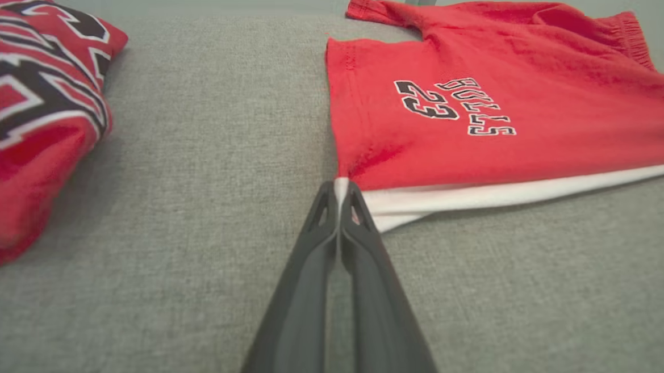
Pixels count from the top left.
How far away does the spot at [401, 229] sit from the point where this was shot in centimeters?
Answer:
11.3 centimeters.
What's the 3D distance the spot at [292, 87] to the spot at [145, 36] in centimeters?
Answer:
12.2 centimeters.
Let me know whether the spot at [466, 57] is farther from the camera than 42 centimeters. Return a boolean.
Answer:
False
Quick one: the spot at [136, 88] nearer the lens than the spot at [53, 112]? Return a boolean.
Answer:
False
Estimate how far from the lens the spot at [145, 36] is. Give it in centimeters.
Answer:
18.7 centimeters.
What is the distance between the camera and the spot at [292, 87] in centimeters?
Answer:
16.2 centimeters.
Find the real distance, not the image one, between the spot at [466, 57] and the spot at [401, 229]. Give it in centimeters.
Answer:
15.3 centimeters.
Give me the depth of the spot at [392, 109]. Give it in centimeters.
Answer:
14.5 centimeters.
